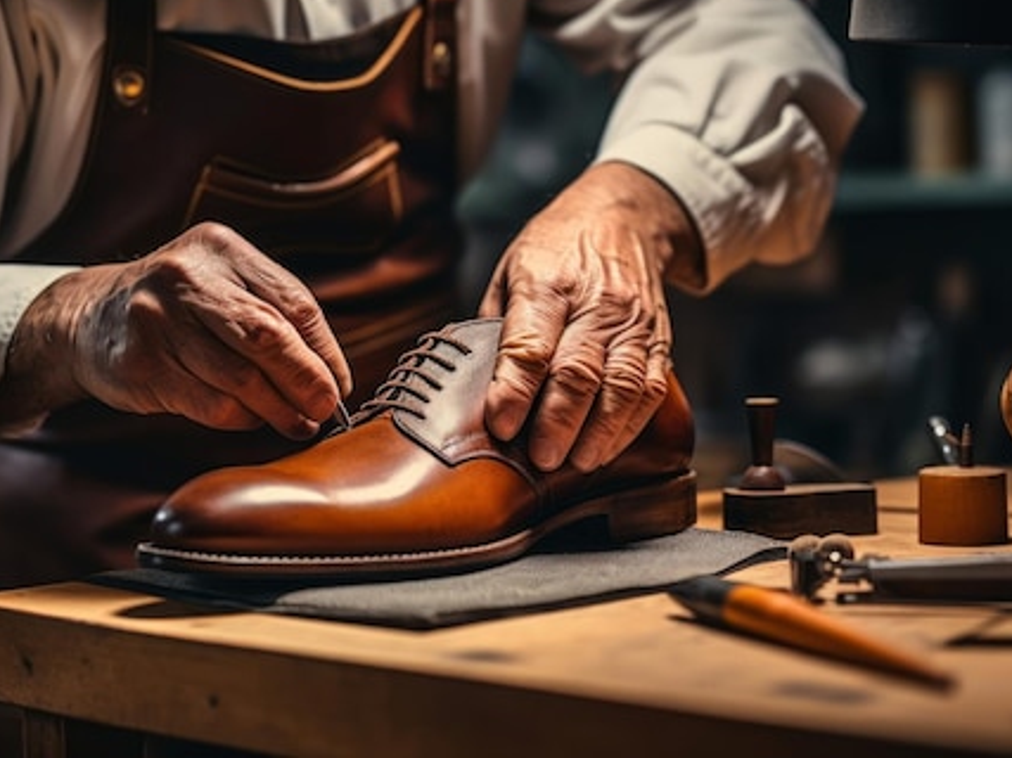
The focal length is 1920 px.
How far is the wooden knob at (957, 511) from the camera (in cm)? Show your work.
Opposite edges: (917, 506), (1008, 506)
Physical span across the view ~ 6.0 cm
Span in pixels = 1008 - 917 = 91 px
Distance = focal length * physical span / span in pixels = 1920 * 6.0 / 91 = 126.6 cm
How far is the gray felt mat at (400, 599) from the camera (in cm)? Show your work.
Opposite edges: (119, 586), (781, 542)
Physical span across the view ~ 37.9 cm
Span in pixels = sqrt((781 - 119)**2 + (586 - 542)**2) = 663 px
Distance = focal length * physical span / span in pixels = 1920 * 37.9 / 663 = 109.8 cm
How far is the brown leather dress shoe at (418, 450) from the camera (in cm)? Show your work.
Opposite edges: (150, 527), (696, 435)
Physical span across the view ~ 33.2 cm
Span in pixels = sqrt((696 - 150)**2 + (527 - 435)**2) = 554 px
Distance = focal length * physical span / span in pixels = 1920 * 33.2 / 554 = 115.1 cm
